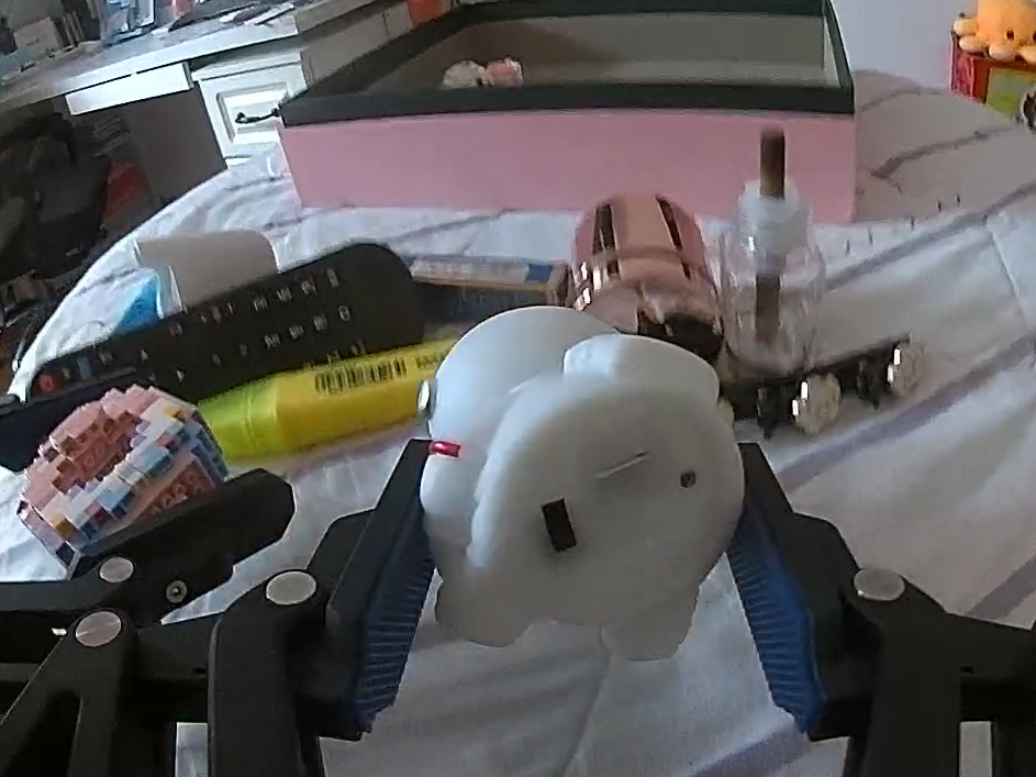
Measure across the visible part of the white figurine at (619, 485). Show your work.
True span ~ 4.8 cm
Opposite edges: (426, 467), (741, 497)
Apparent span = sqrt((741 - 426)**2 + (497 - 467)**2) = 316 px
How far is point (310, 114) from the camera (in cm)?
31.6
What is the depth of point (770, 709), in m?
0.109
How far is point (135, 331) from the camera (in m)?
0.192
